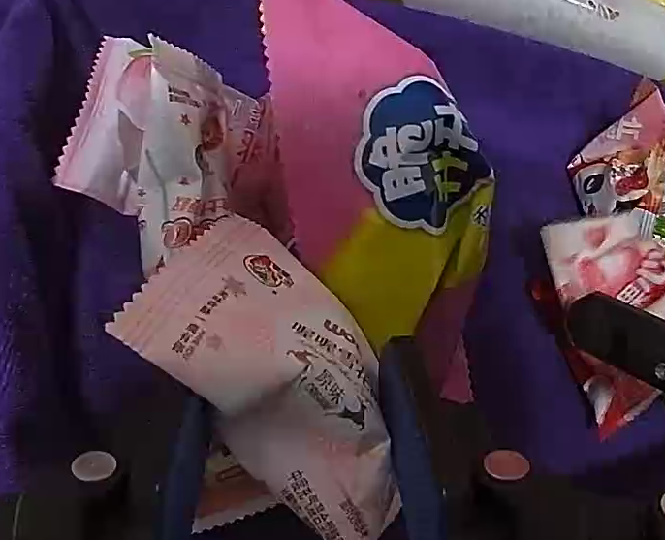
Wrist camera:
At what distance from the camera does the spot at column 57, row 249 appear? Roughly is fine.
approx. 14 centimetres

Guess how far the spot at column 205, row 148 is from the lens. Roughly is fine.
approx. 14 centimetres

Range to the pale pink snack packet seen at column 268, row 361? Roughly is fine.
approx. 10 centimetres

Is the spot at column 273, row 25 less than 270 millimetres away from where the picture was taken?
yes

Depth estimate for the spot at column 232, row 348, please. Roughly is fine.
approx. 10 centimetres

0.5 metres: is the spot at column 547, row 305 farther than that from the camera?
no

